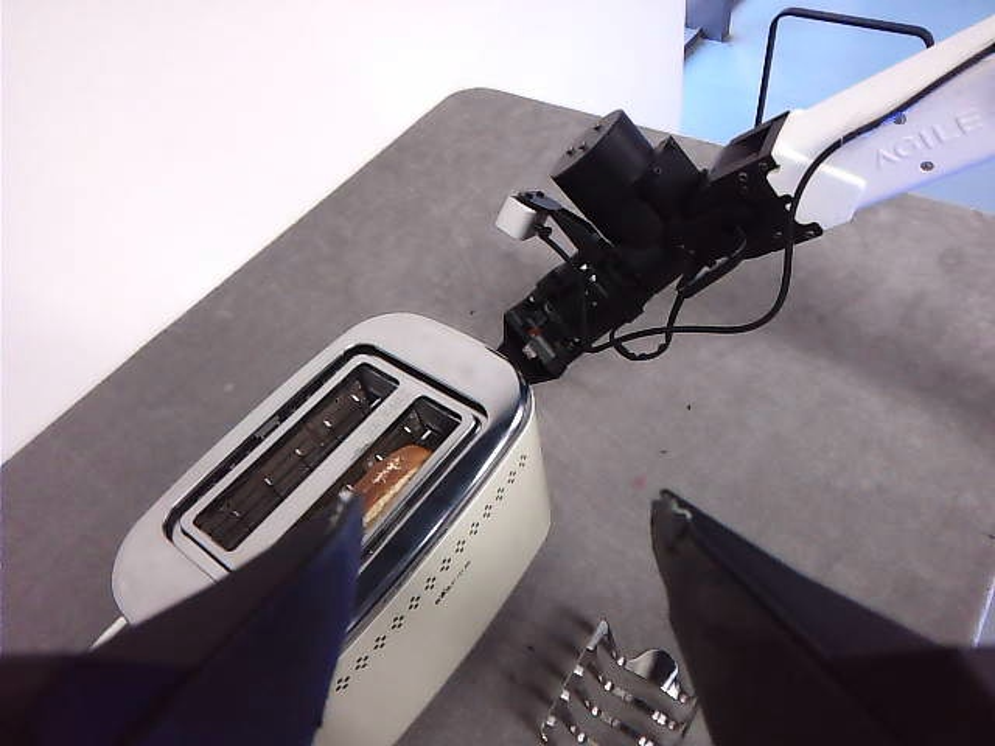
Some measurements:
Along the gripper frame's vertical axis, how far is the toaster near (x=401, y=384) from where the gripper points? down by 9.3 centimetres
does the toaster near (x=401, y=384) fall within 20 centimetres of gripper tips no
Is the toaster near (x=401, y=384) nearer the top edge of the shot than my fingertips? yes
